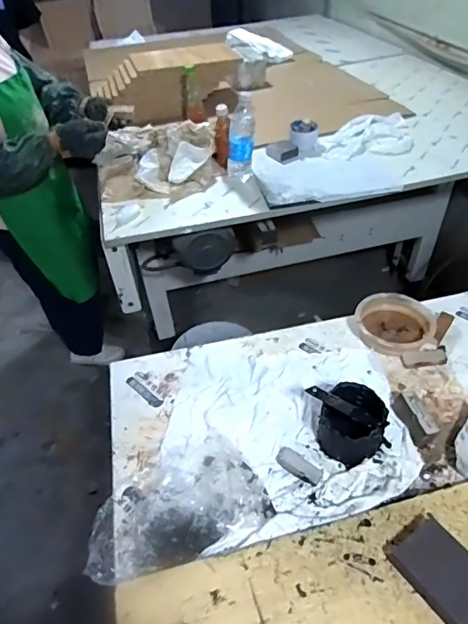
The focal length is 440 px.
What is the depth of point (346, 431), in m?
0.567
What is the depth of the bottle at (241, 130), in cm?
112.3
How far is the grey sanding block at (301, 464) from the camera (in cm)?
59.1
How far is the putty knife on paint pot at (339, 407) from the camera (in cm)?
58.4
